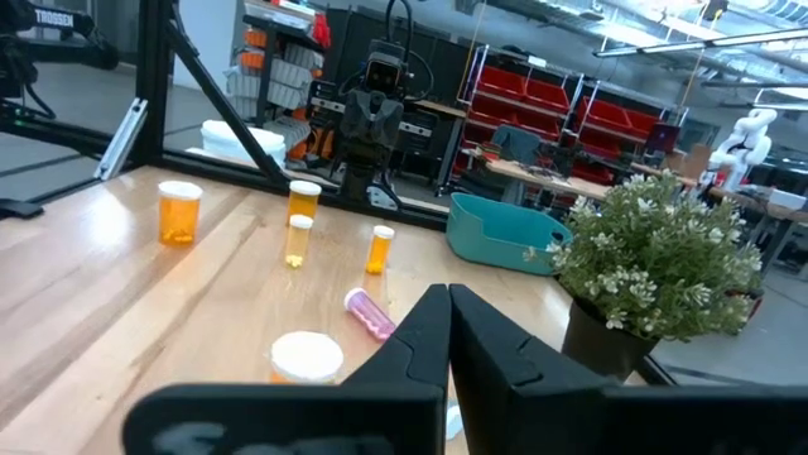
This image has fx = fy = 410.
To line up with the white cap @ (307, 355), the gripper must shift left.
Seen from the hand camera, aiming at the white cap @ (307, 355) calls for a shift down.
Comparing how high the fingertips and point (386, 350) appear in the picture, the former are higher.
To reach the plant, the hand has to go right.
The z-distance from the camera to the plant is 35.0 cm.
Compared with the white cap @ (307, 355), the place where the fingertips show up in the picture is higher.
